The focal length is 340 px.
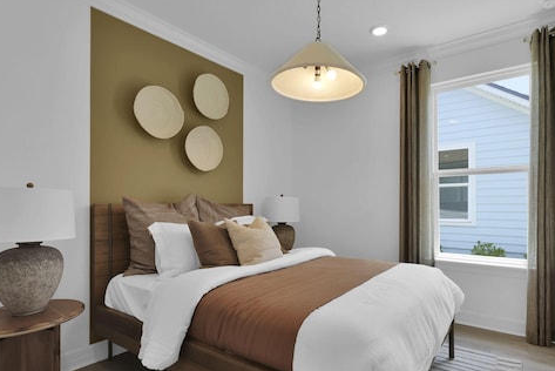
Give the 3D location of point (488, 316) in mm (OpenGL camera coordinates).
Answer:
(2003, -1239, -3006)

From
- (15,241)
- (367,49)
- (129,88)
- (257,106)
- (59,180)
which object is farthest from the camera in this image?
(257,106)

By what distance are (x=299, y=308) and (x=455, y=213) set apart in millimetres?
2542

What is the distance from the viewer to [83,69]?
2690 millimetres

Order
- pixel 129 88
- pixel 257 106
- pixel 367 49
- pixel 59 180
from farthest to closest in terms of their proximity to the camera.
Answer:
pixel 257 106 → pixel 367 49 → pixel 129 88 → pixel 59 180

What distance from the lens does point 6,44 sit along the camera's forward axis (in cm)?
234

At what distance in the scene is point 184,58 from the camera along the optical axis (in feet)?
11.2

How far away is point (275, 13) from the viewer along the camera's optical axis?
2.97 metres

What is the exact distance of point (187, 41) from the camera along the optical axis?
3.41 m

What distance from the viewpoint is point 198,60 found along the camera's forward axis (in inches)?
139

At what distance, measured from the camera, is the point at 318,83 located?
234cm

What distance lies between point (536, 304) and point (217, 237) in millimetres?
2685

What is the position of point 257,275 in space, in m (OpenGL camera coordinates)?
(-0.13, -0.61, -2.27)

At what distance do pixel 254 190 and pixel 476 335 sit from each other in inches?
107

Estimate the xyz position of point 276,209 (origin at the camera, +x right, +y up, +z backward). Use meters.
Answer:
(0.00, -0.28, -3.80)

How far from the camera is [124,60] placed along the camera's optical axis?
295 centimetres

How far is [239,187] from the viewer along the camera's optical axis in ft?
12.8

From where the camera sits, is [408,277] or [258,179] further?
[258,179]

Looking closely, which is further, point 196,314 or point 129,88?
point 129,88

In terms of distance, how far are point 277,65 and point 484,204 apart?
2.73 m

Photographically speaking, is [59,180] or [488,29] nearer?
[59,180]

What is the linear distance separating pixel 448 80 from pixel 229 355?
325 centimetres

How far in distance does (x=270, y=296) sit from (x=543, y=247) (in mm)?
2432
